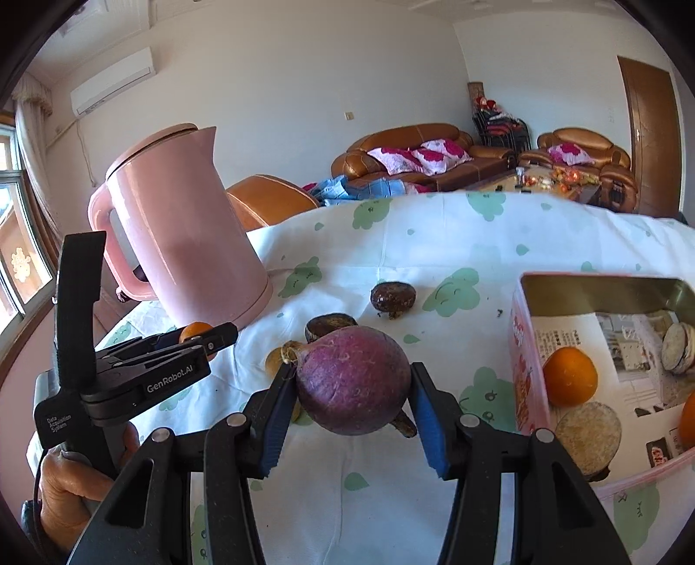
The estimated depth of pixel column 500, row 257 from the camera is 23.1 centimeters.
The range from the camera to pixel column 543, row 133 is 249.7 centimeters.
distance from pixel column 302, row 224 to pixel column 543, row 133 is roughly 421.4 centimeters
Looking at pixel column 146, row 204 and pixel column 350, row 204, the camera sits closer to pixel column 146, row 204.
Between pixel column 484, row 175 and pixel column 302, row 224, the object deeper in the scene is pixel column 484, row 175.
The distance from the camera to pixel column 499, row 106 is 284.6 centimeters.
